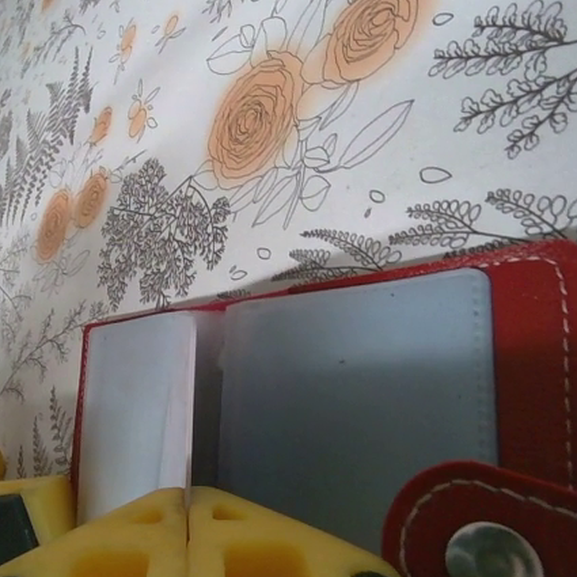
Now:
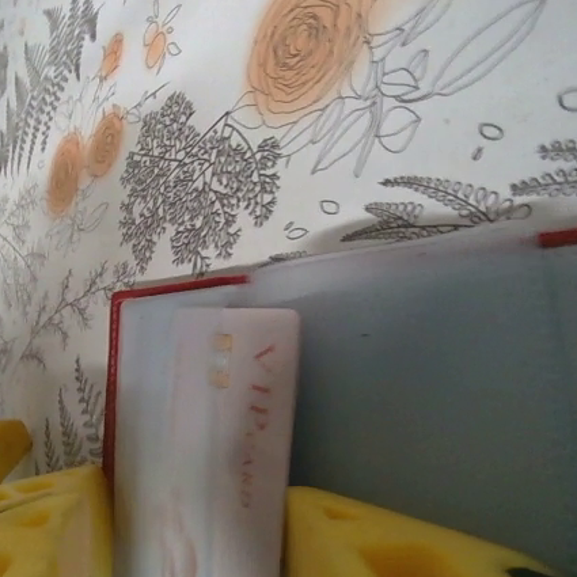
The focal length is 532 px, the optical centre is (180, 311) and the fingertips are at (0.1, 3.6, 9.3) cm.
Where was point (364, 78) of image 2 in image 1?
[293, 152]
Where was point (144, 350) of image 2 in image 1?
[110, 372]
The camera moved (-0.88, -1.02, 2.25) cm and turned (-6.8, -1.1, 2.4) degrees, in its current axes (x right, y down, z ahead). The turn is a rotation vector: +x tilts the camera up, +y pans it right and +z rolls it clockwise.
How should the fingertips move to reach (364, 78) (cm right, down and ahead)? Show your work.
Match in image 1: (293, 152)
Lens distortion: small
With the camera's turn undone = (293, 152) rotated by (6.8, 1.1, -2.4) degrees = (301, 74)
Shift in x = 301 - 364 = -63 px
Pixels from centre = 301 - 180 = 121 px
Depth = (focal length * move right - pixels from centre * move ahead) / shift = (532 * (-0.88) - 121 * 2.25) / (-63) = (-468.16 - 272.25) / (-63) = -740.41 / (-63) = 11.8 cm
Right of the camera = (x - centre x) * depth / focal length = (364 - 180) * 11.8 / 532 = 4.1 cm
Down from the camera = (y - centre y) * depth / focal length = (78 - 311) * 11.8 / 532 = -5.2 cm
Offset = (right, down, depth) - fingertips = (4.1, -5.2, 11.8) - (0.1, 3.6, 9.3) = (4.0, -8.8, 2.5) cm
Between the fingers? no
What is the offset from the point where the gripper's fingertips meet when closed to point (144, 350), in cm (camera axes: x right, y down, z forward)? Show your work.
Match in image 1: (110, 372)
Lens distortion: small
With the camera's turn undone = (110, 372) rotated by (6.8, 1.1, -2.4) degrees = (122, 311)
Shift in y = 311 - 350 = -39 px
Pixels from centre = 311 - 311 = 0 px
Depth = (focal length * move down - pixels from centre * move ahead) / shift = (532 * (-1.02) - 0 * 2.25) / (-39) = (-542.64 - 0) / (-39) = -542.64 / (-39) = 13.9 cm
Right of the camera = (x - centre x) * depth / focal length = (144 - 180) * 13.9 / 532 = -0.9 cm
Down from the camera = (y - centre y) * depth / focal length = (350 - 311) * 13.9 / 532 = 1.0 cm
Offset = (right, down, depth) - fingertips = (-0.9, 1.0, 13.9) - (0.1, 3.6, 9.3) = (-1.0, -2.6, 4.6) cm
Between the fingers? no
